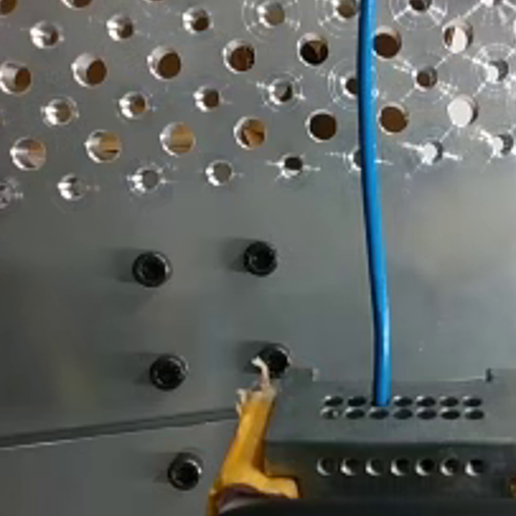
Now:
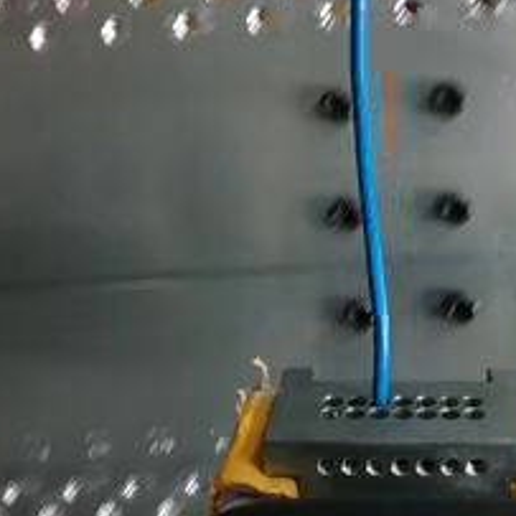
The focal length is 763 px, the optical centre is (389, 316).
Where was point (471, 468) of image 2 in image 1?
moved
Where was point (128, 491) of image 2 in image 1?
out of view
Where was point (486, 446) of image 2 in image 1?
moved
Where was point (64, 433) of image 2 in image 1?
out of view
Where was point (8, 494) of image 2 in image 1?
out of view
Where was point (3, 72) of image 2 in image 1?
out of view
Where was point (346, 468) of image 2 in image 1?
moved
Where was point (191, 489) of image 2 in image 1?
out of view
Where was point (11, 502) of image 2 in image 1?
out of view
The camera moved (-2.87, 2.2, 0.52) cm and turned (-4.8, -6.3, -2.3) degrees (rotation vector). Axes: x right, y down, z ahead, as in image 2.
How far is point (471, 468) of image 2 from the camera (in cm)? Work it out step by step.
Same point in image 1: it moved, so can't triangulate
Depth ≈ 11.2 cm
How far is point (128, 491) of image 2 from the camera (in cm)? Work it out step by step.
Same point in image 1: out of view, so can't triangulate
Depth ≈ 24.7 cm
